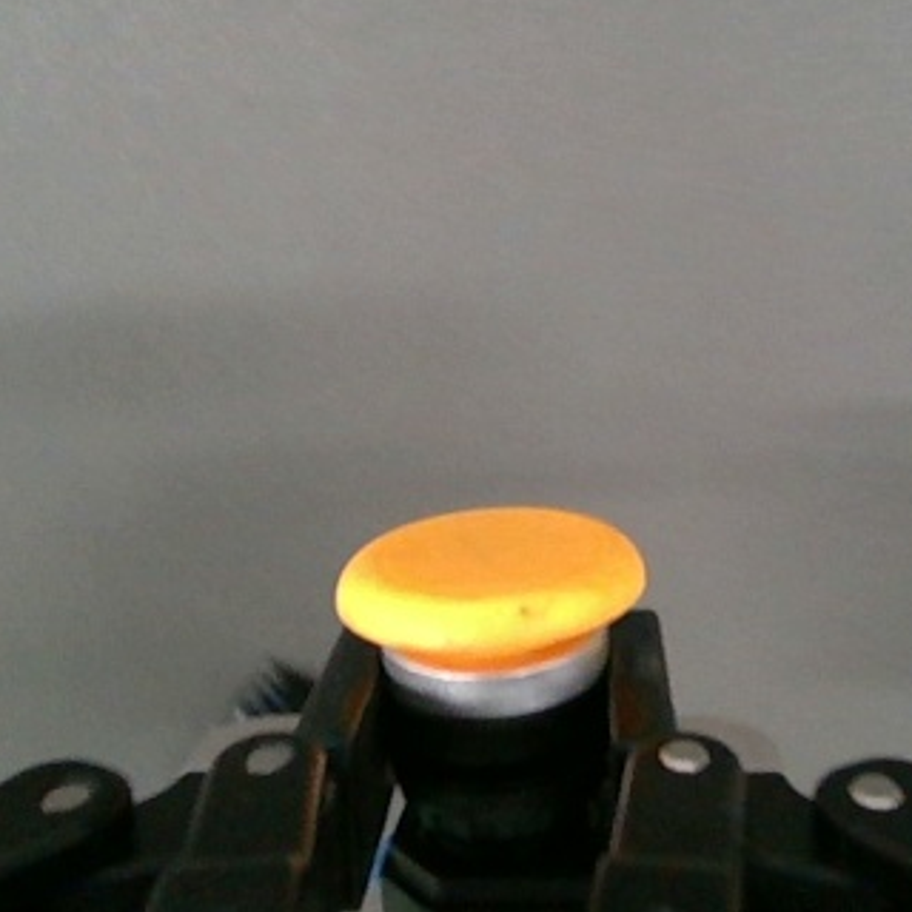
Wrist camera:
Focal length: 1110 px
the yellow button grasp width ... 4 cm.
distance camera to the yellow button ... 13 cm.
